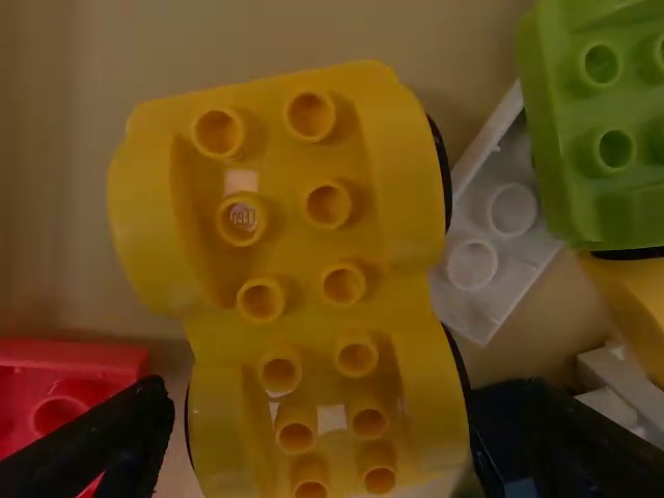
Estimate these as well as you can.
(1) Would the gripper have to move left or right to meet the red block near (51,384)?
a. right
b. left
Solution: b
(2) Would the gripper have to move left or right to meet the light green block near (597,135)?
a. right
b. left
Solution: a
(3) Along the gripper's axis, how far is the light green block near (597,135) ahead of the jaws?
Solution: 0.7 cm
